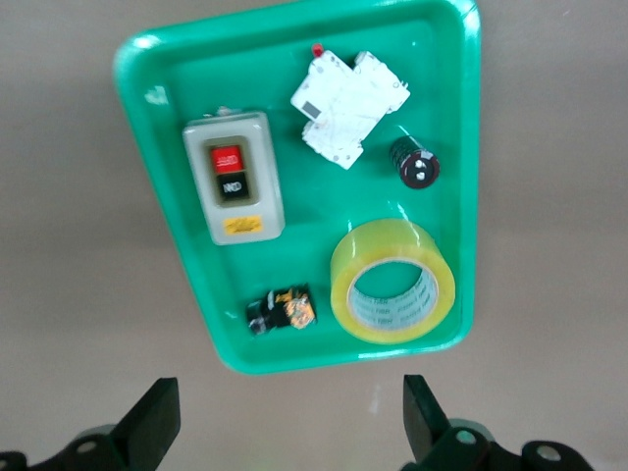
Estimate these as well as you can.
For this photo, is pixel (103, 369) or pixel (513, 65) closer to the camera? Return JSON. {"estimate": "pixel (513, 65)"}
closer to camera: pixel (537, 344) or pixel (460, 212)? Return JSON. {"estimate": "pixel (460, 212)"}
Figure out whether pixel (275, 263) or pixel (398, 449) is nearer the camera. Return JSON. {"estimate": "pixel (275, 263)"}
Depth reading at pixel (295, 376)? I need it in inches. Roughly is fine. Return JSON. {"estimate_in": 18}
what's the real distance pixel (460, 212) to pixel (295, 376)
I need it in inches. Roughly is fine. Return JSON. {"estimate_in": 11}
